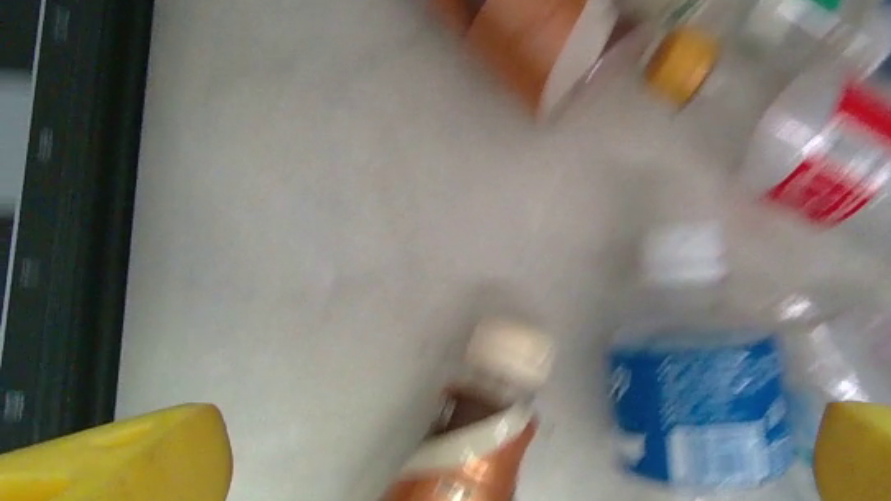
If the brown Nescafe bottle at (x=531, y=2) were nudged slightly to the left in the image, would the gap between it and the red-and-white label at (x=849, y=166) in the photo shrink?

no

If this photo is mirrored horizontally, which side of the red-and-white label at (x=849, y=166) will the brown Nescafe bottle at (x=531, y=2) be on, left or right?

right

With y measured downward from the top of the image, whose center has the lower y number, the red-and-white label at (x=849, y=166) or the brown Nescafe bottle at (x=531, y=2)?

the brown Nescafe bottle

